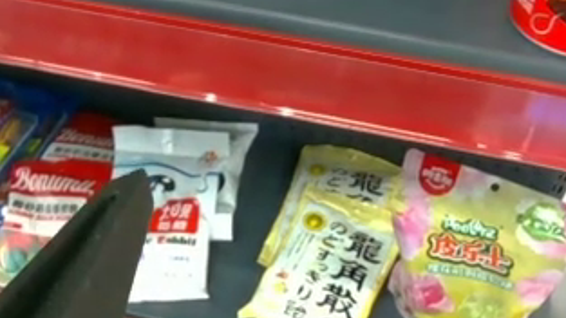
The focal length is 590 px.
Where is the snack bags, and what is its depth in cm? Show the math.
Location: (331, 255)
Edge pixels: (281, 249), (378, 292)
Size in the image = sqrt((378 - 281)^2 + (292 - 249)^2) = 106 px
Actual size: about 11.9 cm
Depth = focal length * actual size / size in the image = 590 * 11.9 / 106 = 66.2 cm
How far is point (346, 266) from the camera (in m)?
0.664
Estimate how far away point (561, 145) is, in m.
0.287
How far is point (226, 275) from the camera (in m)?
0.677
